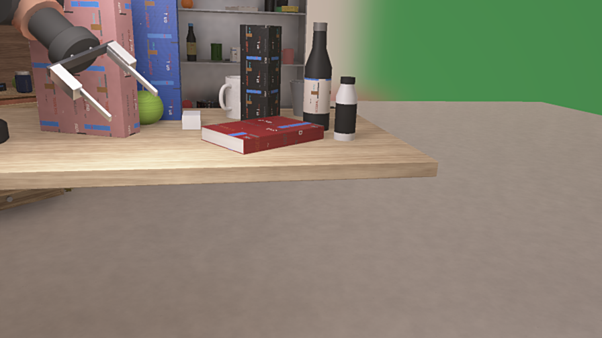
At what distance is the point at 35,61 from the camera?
2.872 ft

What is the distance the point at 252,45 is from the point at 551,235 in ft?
5.63

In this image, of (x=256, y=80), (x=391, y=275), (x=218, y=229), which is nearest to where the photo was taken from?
(x=256, y=80)

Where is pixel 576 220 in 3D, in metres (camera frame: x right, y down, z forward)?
(1.353, 0.253, 2.219)

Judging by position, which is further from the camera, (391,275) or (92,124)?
(391,275)

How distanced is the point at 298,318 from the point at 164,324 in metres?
0.40

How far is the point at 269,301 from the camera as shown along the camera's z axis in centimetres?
146.9

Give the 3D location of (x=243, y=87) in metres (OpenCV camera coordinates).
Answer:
(-0.131, -0.186, 1.028)

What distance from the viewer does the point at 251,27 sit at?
98.3cm

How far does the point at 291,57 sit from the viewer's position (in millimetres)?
2898

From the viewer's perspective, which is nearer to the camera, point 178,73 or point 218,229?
point 178,73

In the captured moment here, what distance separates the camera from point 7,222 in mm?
1977

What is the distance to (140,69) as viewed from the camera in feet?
3.35

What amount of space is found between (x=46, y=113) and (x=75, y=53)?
0.861 feet

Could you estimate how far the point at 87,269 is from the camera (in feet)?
5.31

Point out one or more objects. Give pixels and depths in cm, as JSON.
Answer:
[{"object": "bottle", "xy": [318, 80], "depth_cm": 96.7}, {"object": "box", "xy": [260, 71], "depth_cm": 100.2}]

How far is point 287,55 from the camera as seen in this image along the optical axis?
288.9 centimetres

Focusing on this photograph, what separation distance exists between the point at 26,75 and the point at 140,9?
143.5 cm
